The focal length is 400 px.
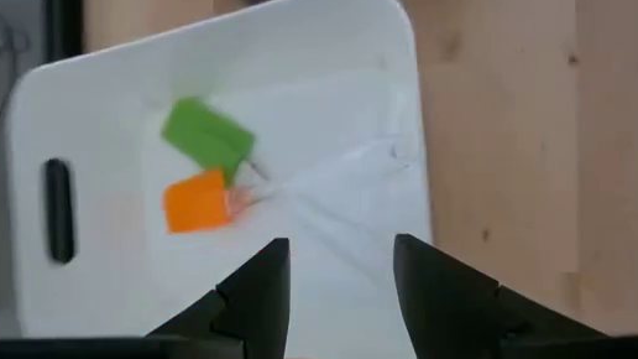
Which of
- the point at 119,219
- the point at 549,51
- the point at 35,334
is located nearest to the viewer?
the point at 549,51

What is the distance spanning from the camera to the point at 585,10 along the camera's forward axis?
182 millimetres

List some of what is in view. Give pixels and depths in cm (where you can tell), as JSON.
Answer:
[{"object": "orange spatula", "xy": [197, 204], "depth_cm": 24.8}, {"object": "white tub", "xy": [88, 100]}, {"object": "green spatula", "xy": [207, 139], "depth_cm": 24.9}]

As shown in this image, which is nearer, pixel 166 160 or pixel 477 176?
pixel 477 176

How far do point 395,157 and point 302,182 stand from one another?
0.055 m

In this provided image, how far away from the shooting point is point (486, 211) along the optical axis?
0.648 feet

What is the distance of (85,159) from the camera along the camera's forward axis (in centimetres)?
25.1

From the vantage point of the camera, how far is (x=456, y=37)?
20.1cm

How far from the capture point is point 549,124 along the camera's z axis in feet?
0.615

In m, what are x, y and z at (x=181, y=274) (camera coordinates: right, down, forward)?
(-0.092, 0.063, 0.263)

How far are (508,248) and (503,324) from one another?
5.80 inches

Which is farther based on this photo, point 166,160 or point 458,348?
point 166,160

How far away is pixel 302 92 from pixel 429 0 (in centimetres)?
8.1

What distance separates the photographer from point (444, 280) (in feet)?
0.257

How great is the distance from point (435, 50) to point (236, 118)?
0.120 m

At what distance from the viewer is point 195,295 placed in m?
0.259

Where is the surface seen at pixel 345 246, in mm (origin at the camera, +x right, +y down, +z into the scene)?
(14, 37, 223)

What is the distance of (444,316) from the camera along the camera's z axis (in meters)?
0.076
